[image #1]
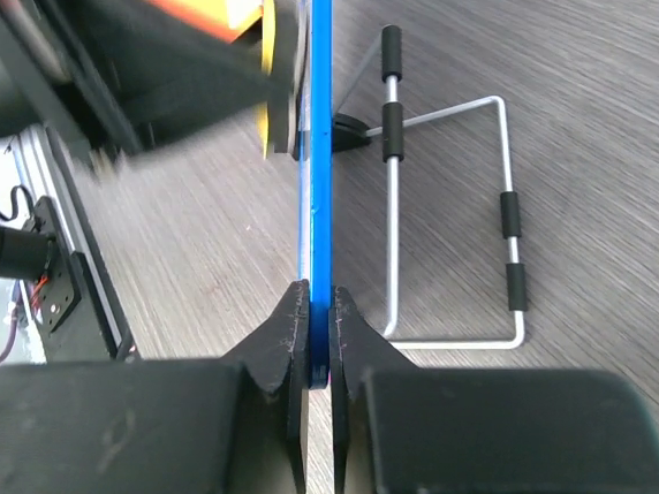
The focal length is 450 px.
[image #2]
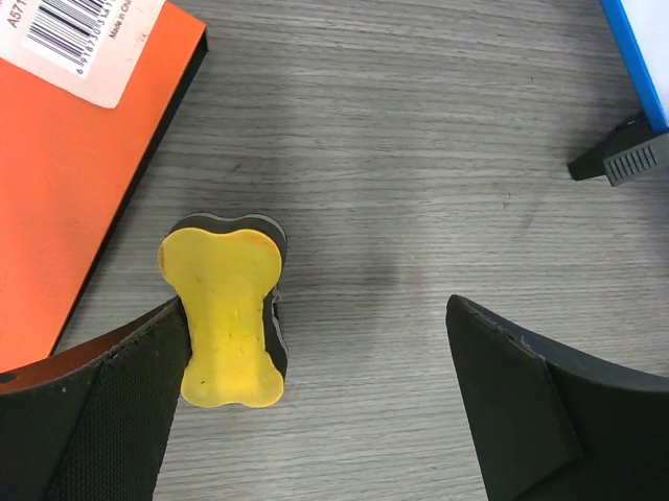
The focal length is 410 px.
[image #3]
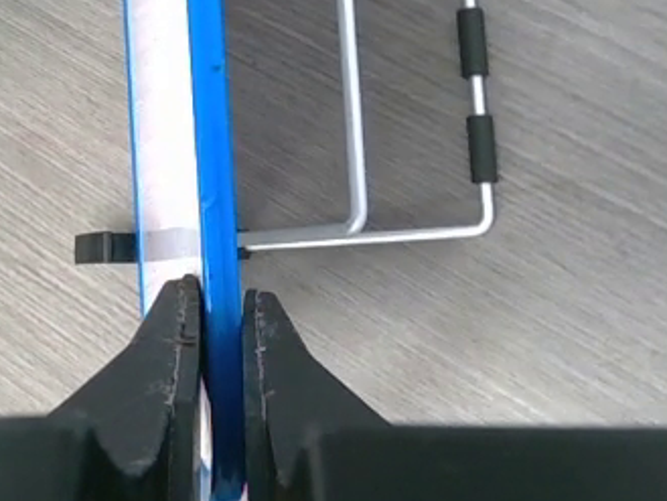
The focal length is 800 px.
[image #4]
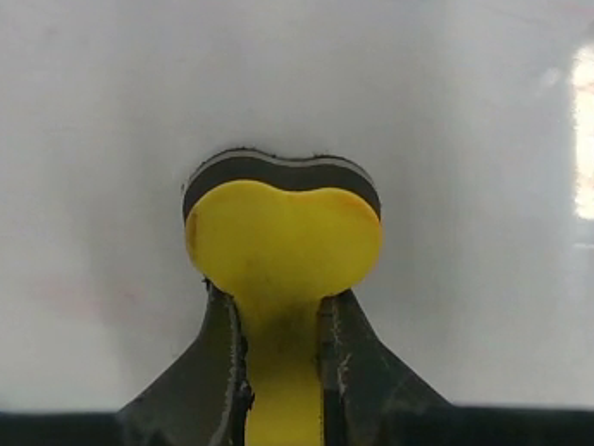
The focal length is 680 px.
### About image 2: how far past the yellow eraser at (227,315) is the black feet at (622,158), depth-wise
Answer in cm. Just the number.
3.1

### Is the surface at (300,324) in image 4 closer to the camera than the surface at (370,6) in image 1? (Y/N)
Y

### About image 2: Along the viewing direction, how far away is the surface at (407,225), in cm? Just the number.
17.4

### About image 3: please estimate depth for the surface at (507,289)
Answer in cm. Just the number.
31.9

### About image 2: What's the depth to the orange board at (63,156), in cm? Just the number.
12.8

